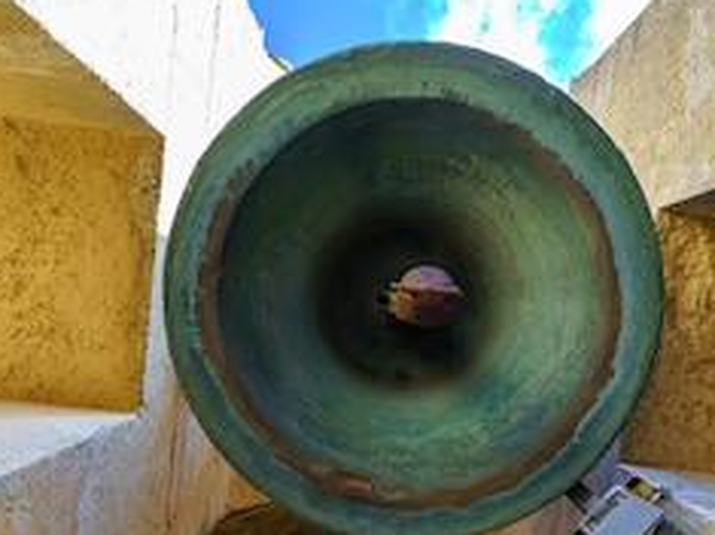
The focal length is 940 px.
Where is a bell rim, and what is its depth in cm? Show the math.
Position in the image: (345, 95)
Opposite edges: (345, 53), (485, 533)
Size in the image = √((485 − 345)² + (533 − 53)²) = 500 px
Real size ≈ 73.0 cm
Distance from the camera = focal length × real size / size in the image = 940 × 73.0 / 500 = 137.2 cm
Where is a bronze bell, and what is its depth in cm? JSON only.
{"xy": [415, 293], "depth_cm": 150.3}
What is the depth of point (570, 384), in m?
1.42
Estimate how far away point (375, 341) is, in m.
1.71
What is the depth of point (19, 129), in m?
2.02
